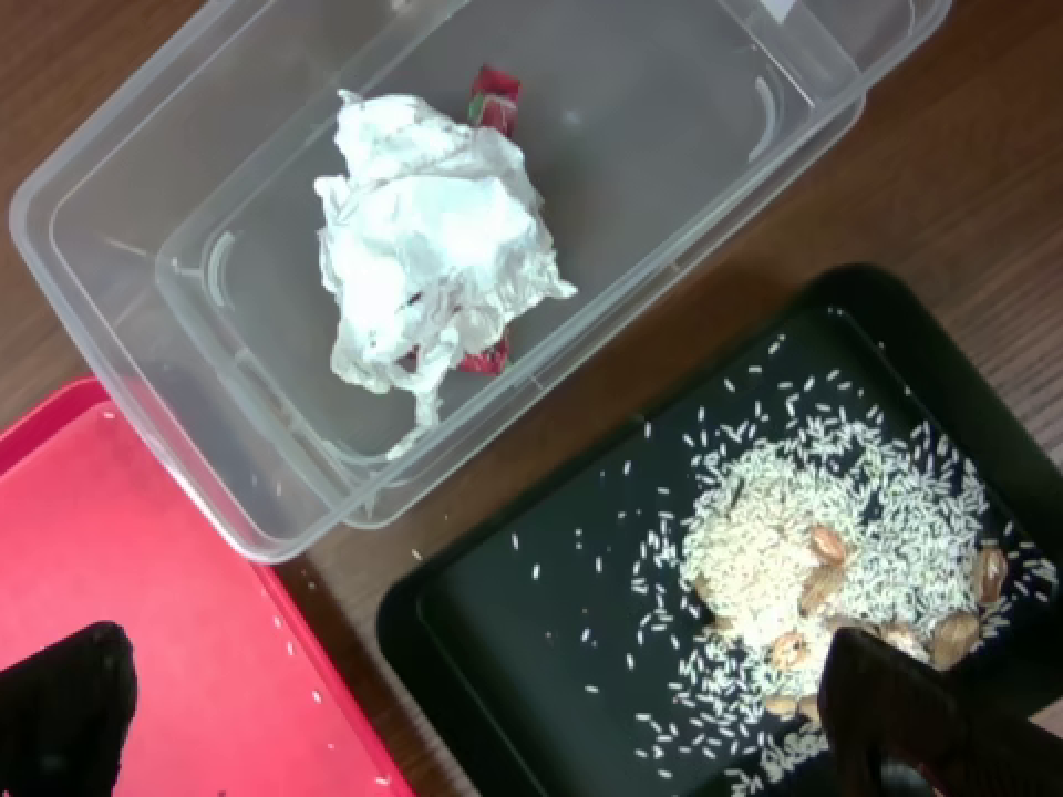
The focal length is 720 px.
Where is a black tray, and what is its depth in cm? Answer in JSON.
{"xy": [490, 656], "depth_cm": 35.0}
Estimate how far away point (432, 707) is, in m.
0.338
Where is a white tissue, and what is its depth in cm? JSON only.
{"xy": [435, 240], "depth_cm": 31.2}
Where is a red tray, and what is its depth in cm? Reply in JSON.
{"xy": [56, 539], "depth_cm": 38.6}
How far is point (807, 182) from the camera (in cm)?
33.7
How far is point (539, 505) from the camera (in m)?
0.348
